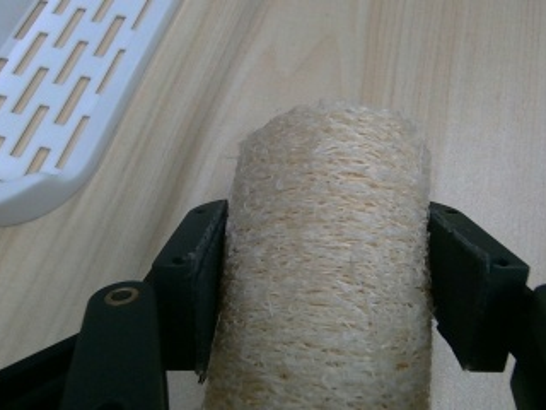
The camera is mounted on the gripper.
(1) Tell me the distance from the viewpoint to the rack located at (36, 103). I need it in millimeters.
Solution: 142 millimeters
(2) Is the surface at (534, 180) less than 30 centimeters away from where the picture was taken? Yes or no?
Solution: yes
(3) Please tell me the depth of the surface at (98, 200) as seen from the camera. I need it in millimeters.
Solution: 128 millimeters
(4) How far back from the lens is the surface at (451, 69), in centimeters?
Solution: 13.8 centimeters
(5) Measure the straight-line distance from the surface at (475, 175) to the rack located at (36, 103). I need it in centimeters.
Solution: 16.1 centimeters
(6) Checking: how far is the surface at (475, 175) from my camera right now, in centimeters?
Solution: 12.2 centimeters
